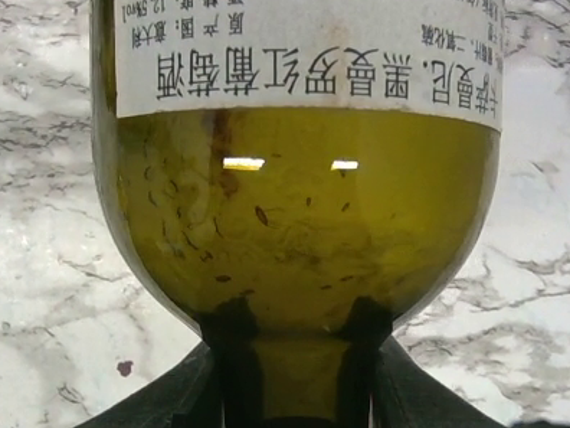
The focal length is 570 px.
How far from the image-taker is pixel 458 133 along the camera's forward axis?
101 mm

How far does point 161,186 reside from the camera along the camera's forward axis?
10.1cm

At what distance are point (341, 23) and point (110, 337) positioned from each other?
9.31 inches

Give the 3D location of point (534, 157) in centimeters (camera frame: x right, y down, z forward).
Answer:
(12.1, -2.7, 26.7)

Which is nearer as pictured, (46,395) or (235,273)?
(235,273)

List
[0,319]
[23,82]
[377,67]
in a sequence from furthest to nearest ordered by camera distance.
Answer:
[0,319]
[23,82]
[377,67]

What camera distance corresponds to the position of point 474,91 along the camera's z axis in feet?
0.34

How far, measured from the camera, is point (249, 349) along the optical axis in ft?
0.36

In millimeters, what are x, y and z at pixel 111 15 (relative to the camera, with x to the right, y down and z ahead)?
(-31, -35, 106)

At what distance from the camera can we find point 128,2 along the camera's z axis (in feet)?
0.34

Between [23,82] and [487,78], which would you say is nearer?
[487,78]

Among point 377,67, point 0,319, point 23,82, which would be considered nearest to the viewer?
point 377,67

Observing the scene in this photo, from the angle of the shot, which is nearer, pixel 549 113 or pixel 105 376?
pixel 549 113

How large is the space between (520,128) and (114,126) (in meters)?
0.21

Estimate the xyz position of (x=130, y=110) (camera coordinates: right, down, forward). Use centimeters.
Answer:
(-2.7, -1.8, 10.4)

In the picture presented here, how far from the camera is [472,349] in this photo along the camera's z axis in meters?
0.29

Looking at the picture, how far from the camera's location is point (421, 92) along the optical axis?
0.10 m

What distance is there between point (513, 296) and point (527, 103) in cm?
9.8

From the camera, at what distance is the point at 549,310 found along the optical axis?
287 millimetres

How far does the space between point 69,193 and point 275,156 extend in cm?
20.1

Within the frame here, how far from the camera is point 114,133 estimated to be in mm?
107

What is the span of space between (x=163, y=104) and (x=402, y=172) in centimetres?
4.2
